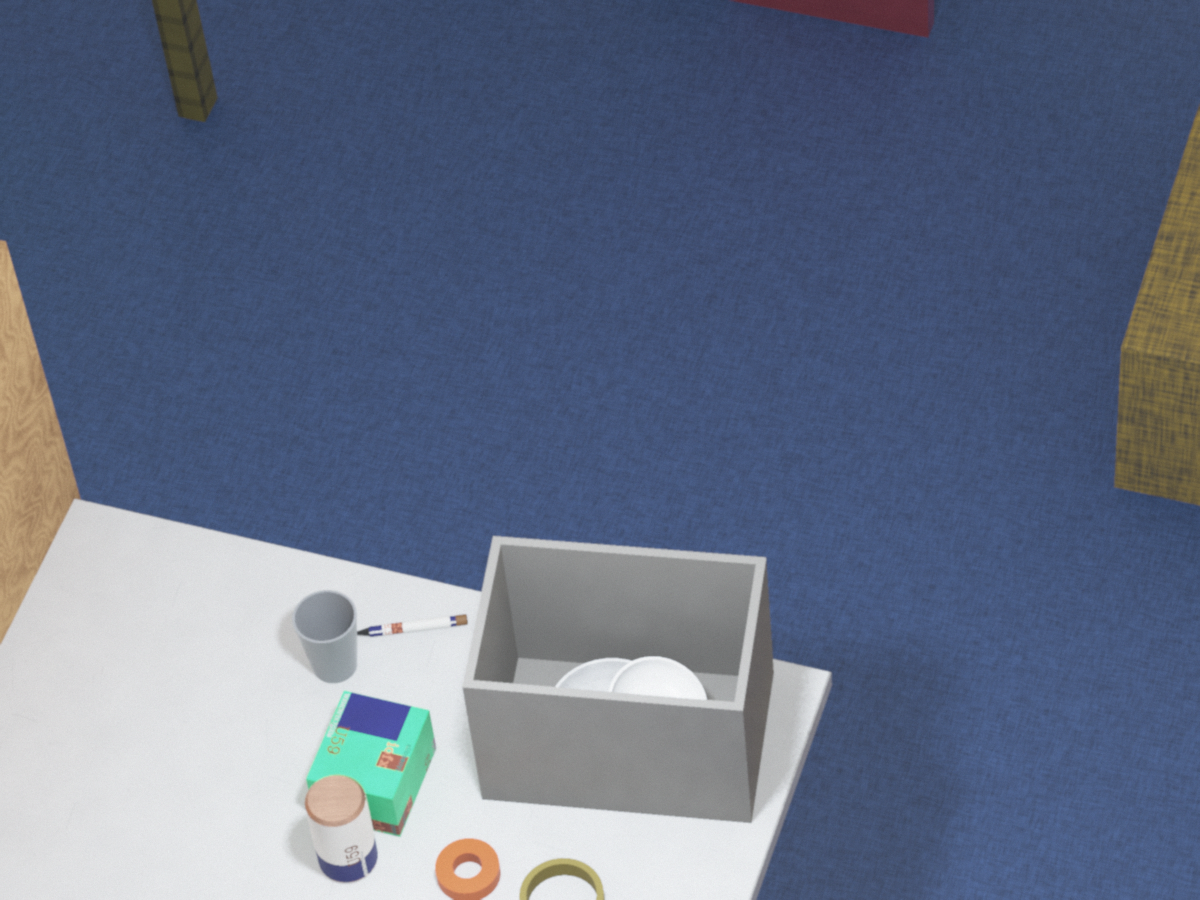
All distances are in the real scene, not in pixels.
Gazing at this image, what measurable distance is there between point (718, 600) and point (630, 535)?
1.03 m

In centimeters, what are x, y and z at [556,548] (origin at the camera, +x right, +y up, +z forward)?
(-4.7, -10.7, 431.3)

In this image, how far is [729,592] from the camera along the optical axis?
4.33 metres

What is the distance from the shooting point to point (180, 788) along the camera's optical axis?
14.505 ft

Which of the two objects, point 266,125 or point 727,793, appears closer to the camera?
point 727,793

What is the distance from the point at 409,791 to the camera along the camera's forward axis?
14.295 ft

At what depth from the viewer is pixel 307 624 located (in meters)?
4.47

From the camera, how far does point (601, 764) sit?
428.9 cm

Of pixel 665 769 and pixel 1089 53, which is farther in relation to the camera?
pixel 1089 53

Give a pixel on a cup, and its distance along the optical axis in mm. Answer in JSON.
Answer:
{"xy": [328, 634], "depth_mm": 4504}

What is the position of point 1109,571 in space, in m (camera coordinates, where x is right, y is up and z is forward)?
(0.677, -0.161, 5.275)

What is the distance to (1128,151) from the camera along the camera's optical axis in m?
5.73

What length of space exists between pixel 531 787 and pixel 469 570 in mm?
1031

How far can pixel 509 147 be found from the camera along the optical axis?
5.82m

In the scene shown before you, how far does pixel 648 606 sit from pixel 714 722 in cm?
22.6

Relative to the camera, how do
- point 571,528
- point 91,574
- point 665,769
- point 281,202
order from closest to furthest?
point 665,769, point 91,574, point 571,528, point 281,202

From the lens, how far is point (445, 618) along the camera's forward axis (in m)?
4.52

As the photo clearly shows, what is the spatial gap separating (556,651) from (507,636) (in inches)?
3.29
